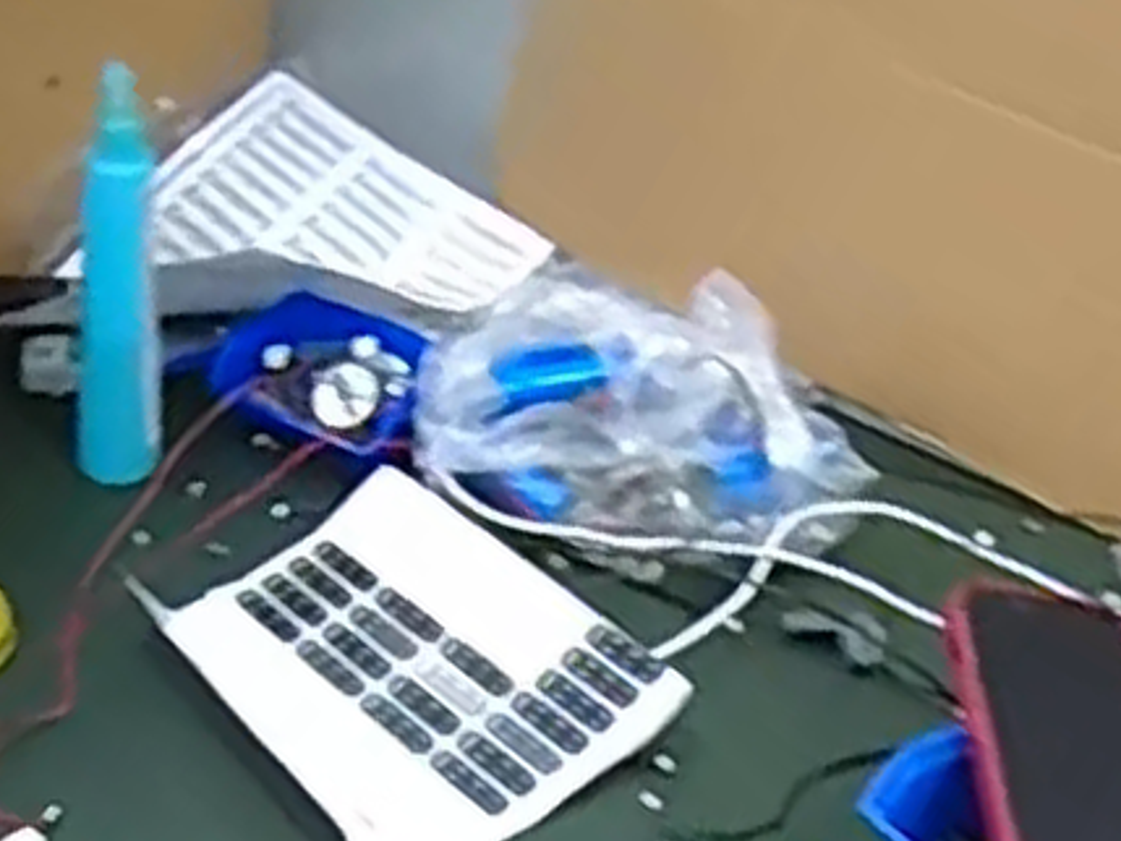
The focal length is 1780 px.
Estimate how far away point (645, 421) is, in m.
0.79
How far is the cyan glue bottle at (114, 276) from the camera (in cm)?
84.3
